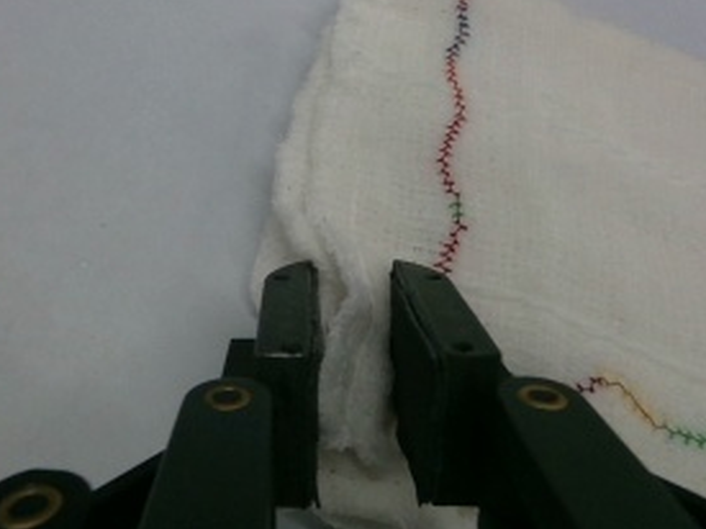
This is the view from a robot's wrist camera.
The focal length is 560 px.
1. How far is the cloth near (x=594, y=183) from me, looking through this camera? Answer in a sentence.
The depth is 5 in.
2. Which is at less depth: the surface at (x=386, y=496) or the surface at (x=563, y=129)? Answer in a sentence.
The nearer one is the surface at (x=386, y=496).
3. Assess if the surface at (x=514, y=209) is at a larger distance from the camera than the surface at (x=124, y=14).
No.
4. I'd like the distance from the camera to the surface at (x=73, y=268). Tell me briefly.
Roughly 4 in.
